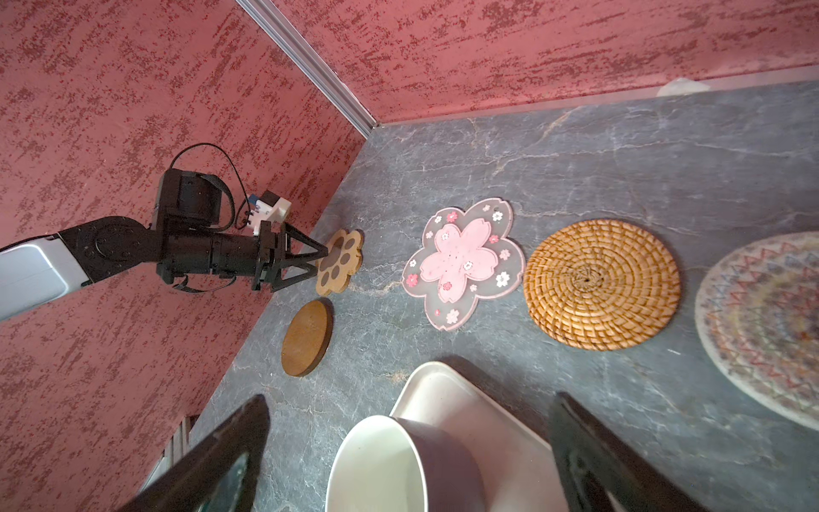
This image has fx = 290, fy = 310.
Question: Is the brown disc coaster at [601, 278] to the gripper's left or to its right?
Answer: right

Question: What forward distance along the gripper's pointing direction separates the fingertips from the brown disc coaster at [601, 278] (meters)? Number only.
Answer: 0.133

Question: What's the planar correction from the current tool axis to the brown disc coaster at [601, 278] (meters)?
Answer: right by 0.161 and down by 0.036

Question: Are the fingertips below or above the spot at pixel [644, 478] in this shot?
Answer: above

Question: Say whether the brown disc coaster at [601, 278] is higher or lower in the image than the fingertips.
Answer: higher

